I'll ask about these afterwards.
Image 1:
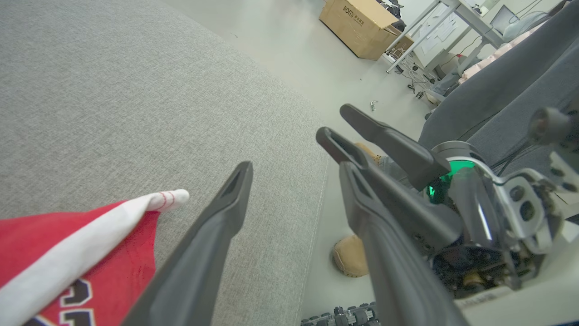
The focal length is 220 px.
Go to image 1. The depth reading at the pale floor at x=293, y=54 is 55.6 inches.
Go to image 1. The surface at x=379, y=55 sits 81.0 inches from the camera.
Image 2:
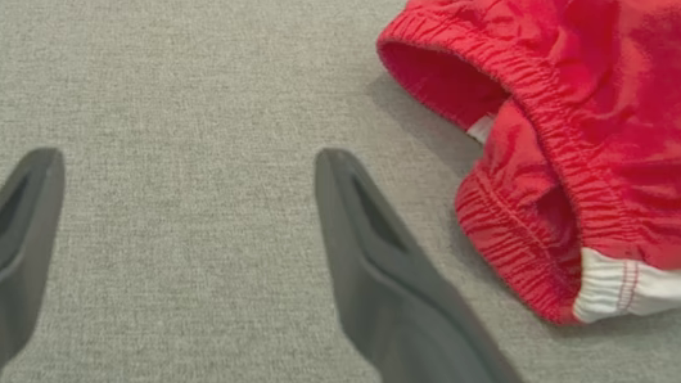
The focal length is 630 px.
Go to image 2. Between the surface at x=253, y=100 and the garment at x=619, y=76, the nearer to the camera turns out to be the garment at x=619, y=76.
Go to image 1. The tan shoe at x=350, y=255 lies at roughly 23.7 inches from the camera.
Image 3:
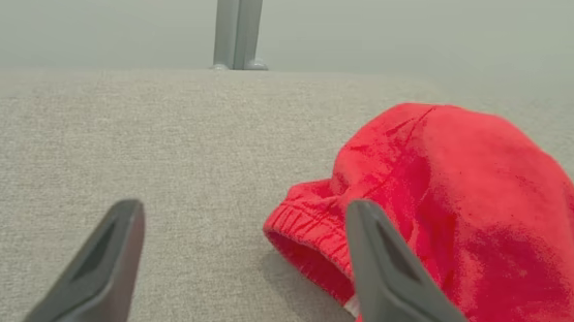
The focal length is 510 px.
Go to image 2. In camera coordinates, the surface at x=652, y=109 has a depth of 9.4 inches.
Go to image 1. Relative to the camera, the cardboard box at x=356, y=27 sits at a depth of 70.9 inches.
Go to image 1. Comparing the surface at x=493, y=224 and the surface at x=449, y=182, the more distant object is the surface at x=449, y=182.
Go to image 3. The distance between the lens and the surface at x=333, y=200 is 9.2 inches.
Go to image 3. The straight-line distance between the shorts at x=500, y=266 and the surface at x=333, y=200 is 2.9 inches.
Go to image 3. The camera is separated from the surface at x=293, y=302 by 9.6 inches.
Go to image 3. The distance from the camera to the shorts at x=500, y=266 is 7.5 inches.
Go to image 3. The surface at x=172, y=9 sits 28.8 inches from the camera.
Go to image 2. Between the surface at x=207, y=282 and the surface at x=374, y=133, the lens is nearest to the surface at x=207, y=282.
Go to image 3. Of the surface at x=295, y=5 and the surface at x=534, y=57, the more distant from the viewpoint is the surface at x=534, y=57.
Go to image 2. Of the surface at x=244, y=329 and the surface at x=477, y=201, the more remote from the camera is the surface at x=477, y=201.
